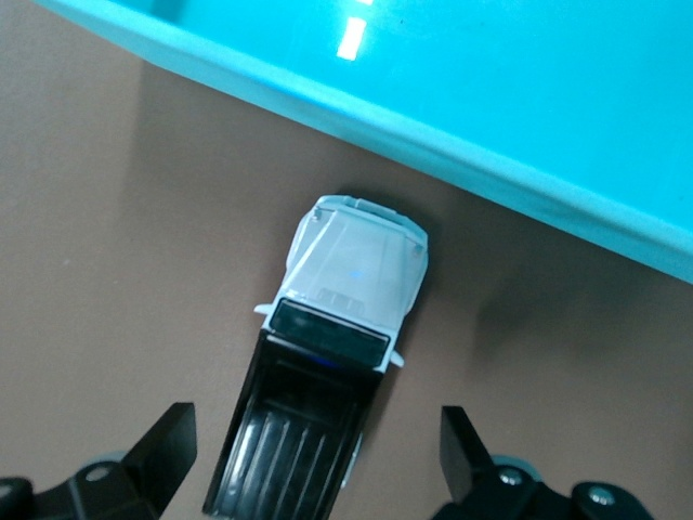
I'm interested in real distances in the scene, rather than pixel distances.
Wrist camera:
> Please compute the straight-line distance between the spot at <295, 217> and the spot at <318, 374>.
0.073 m
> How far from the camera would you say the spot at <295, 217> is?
0.184 m
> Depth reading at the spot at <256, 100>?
0.158 m
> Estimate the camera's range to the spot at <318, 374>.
0.142 m
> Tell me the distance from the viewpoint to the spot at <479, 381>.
0.183 m
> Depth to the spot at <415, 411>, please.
0.187 m
